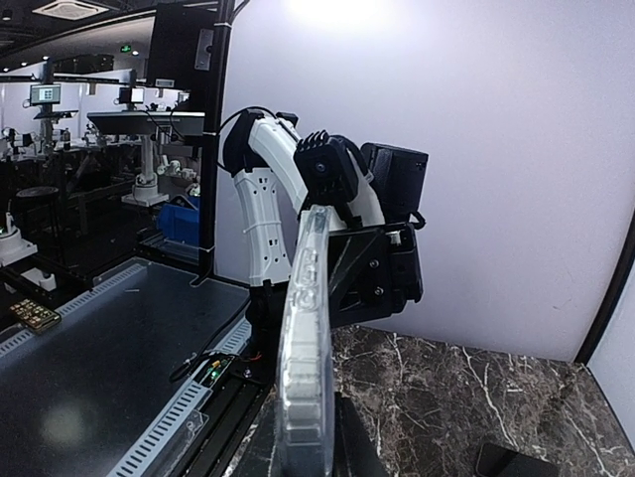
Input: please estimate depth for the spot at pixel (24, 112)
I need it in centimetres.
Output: 229.6 cm from the camera.
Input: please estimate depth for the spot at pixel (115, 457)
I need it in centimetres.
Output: 33.2 cm from the camera.
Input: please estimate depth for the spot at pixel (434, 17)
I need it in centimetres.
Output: 54.5 cm from the camera.
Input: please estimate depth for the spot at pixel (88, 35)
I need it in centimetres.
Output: 386.5 cm from the camera.
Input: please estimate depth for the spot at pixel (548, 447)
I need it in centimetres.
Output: 39.5 cm from the camera.
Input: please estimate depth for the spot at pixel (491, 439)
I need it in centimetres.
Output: 42.8 cm from the camera.
